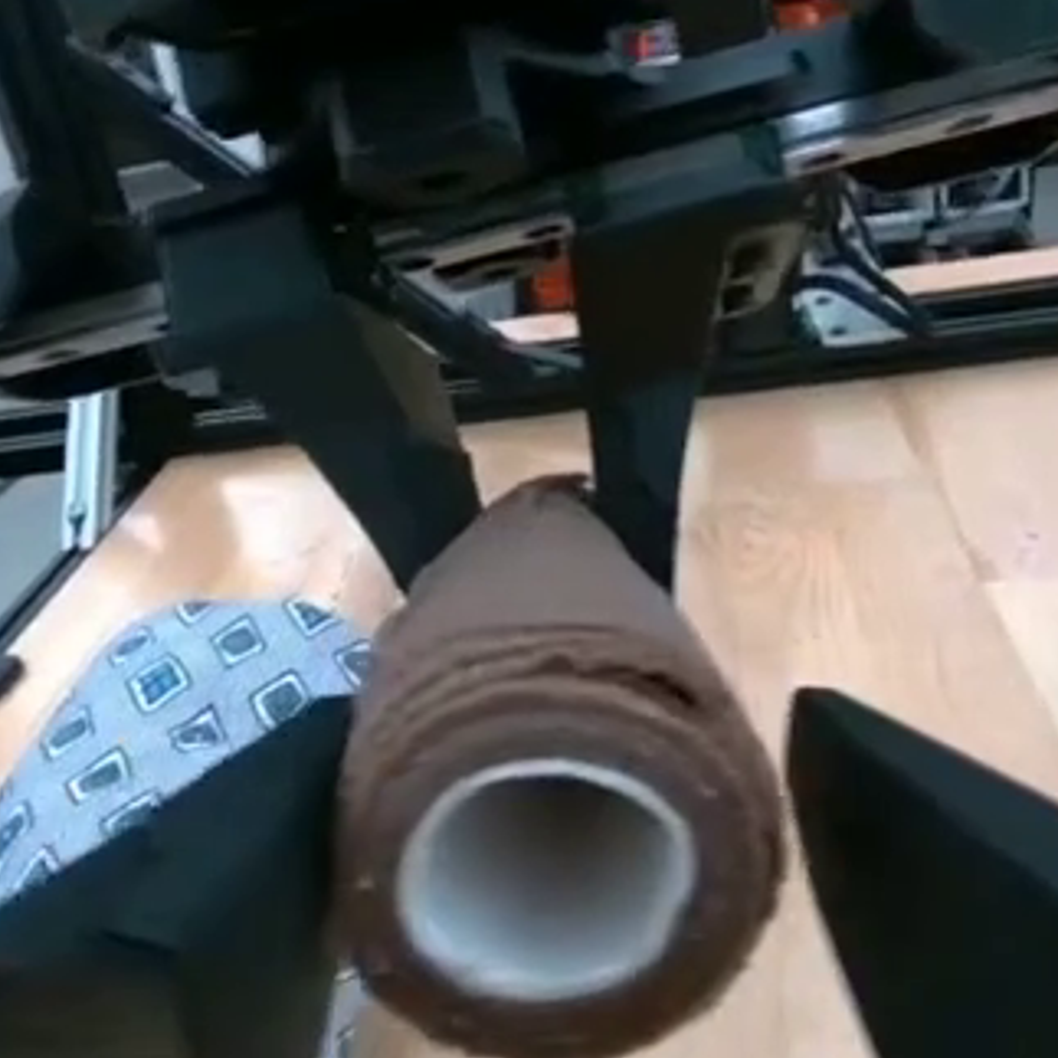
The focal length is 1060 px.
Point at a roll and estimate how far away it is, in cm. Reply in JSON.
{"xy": [555, 823], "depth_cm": 8.4}
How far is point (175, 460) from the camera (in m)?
0.647
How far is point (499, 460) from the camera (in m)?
0.560
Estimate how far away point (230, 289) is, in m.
0.142
